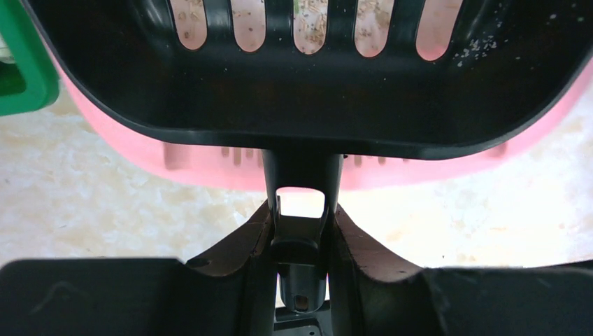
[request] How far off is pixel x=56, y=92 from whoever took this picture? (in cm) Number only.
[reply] 18.5
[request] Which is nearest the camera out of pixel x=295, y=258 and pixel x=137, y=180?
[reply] pixel x=295, y=258
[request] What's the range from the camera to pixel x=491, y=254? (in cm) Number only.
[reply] 32.4
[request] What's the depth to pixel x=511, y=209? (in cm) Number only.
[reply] 29.8
